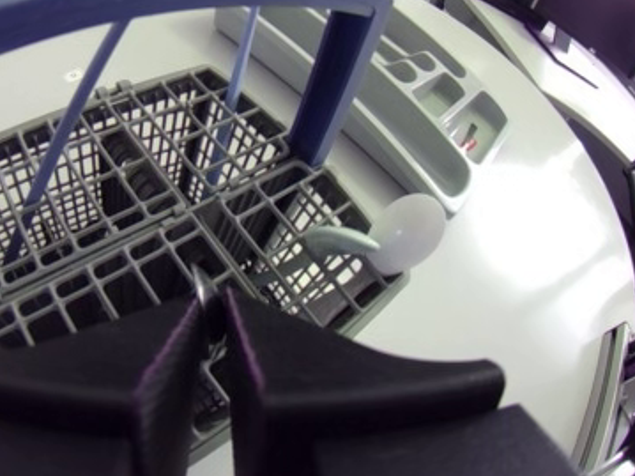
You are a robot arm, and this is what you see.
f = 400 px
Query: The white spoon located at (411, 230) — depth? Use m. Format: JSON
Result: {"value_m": 0.148}
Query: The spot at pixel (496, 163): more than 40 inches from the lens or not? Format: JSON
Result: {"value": false}
